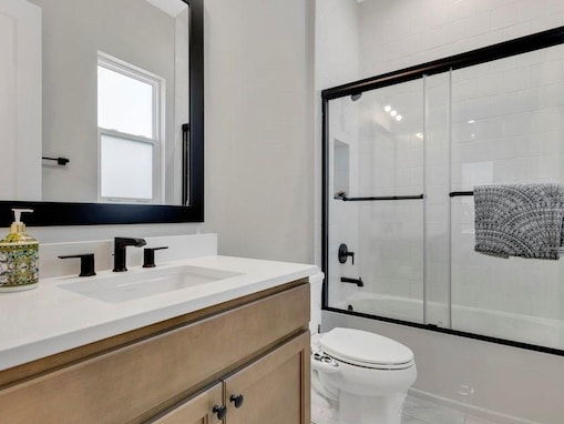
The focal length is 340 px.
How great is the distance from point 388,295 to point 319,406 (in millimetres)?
993

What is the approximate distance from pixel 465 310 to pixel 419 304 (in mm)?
265

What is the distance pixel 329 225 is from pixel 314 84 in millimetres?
906

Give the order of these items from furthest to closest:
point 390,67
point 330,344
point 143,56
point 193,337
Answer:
point 390,67
point 330,344
point 143,56
point 193,337

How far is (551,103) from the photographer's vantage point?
212 cm

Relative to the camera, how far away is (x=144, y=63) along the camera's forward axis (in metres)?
1.21

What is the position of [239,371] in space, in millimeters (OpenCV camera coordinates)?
(-97, 365, 770)

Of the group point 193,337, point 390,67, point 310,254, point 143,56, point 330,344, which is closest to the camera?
point 193,337

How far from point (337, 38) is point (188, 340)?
7.98 ft

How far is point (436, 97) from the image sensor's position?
230 cm

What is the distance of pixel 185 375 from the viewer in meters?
0.64

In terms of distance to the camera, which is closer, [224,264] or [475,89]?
[224,264]

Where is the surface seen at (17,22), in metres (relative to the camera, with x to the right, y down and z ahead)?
(-0.70, -0.50, 0.89)

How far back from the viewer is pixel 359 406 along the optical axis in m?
1.53

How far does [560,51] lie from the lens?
207 cm

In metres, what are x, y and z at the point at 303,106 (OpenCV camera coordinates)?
(0.13, -0.65, 2.11)

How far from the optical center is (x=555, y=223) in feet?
5.35

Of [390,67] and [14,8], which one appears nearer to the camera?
[14,8]

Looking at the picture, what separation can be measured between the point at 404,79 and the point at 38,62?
6.15ft

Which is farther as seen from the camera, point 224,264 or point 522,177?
point 522,177

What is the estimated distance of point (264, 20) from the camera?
1.74 meters

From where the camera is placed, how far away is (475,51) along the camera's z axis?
1.83 meters

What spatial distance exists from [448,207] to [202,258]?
1.75 metres
